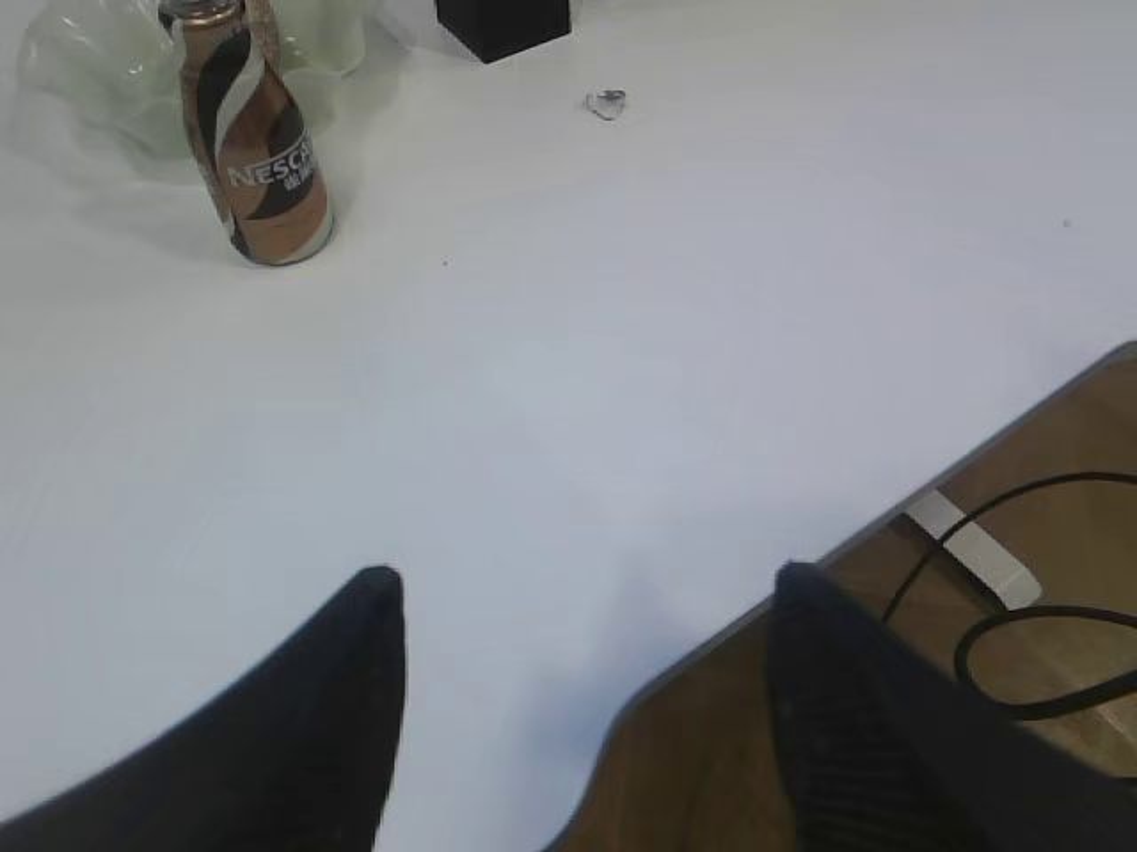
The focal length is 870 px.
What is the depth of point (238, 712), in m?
0.08
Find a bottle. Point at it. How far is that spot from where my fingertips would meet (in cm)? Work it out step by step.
Where the fingertips would meet: pixel (586, 628), depth ≈ 12.0 cm
Bottle: pixel (251, 141), depth ≈ 42.3 cm
Ahead = object depth − fingertip depth = 42.3 − 12.0 = 30.3 cm
Right of the fingertips ≈ -15.6 cm
Down from the fingertips ≈ -15.6 cm
Straight-line distance = √(ahead² + right² + down²) = √(30.3² + (-15.6)² + (-15.6)²) = 37.5 cm
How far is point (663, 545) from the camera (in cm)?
37.8
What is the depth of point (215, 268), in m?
0.49
